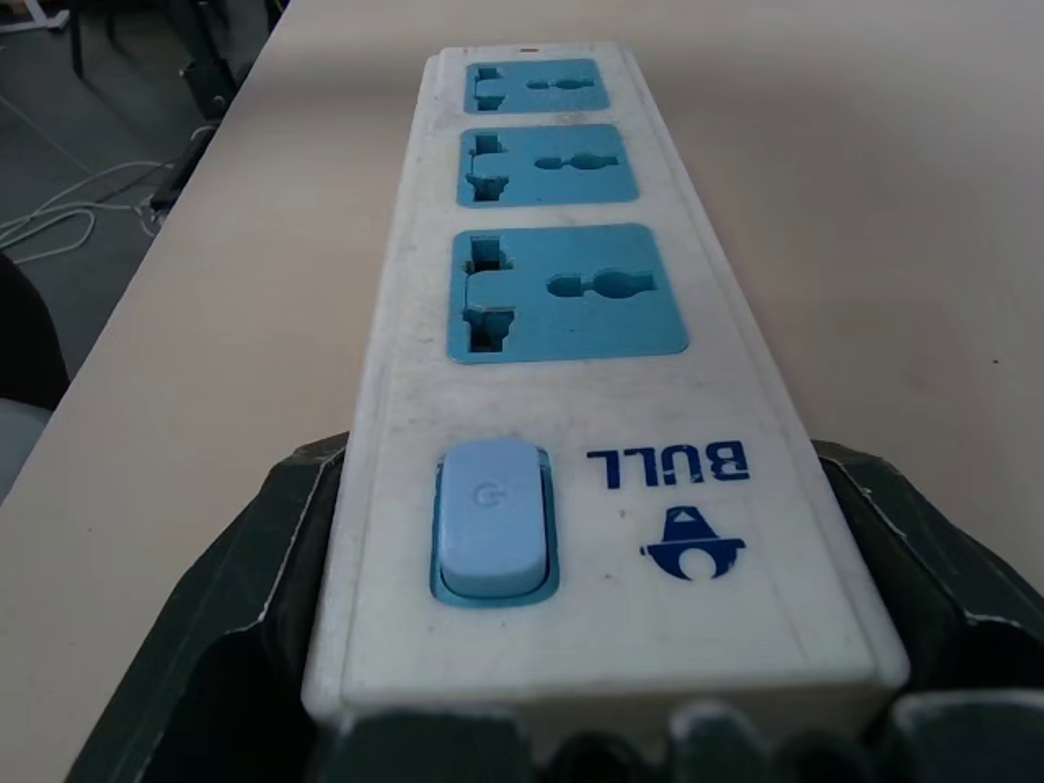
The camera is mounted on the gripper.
Tell me how long the switch at (488,521) is, end to end. (Unit: cm) -> I'd guess 1.7 centimeters.
Width across the switch at (488,521), please. (Unit: cm) -> Around 1.1 centimeters across.
